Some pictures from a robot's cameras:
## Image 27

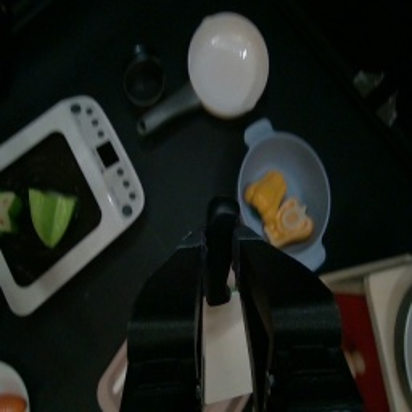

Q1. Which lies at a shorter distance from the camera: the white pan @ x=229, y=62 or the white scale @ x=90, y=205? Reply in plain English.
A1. The white scale is closest.

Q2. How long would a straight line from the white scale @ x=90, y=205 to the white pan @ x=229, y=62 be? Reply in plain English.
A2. Approximately 10 inches.

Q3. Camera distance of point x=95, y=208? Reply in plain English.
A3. I'd say 13 inches.

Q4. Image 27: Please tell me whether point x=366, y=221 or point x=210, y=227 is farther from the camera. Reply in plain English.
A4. Point x=366, y=221 is more distant.

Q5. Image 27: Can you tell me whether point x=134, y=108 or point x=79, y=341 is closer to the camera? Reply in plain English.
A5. The closer one is point x=79, y=341.

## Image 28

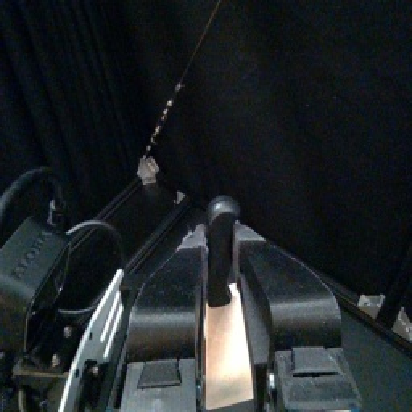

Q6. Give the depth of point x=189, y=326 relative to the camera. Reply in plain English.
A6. Its depth is about 3 inches.

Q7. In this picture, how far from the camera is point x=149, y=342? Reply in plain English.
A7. It's 3 inches away.

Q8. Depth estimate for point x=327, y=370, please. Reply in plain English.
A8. I'd say 3 inches.

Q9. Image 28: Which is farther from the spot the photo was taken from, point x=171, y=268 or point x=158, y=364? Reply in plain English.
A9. Point x=171, y=268 lies farther out.

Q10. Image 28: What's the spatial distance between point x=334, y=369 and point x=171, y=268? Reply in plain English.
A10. Just about 2 inches.

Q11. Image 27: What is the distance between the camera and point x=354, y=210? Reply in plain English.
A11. That's 15 inches.

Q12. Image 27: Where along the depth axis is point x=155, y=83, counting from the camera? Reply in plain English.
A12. Its depth is about 15 inches.

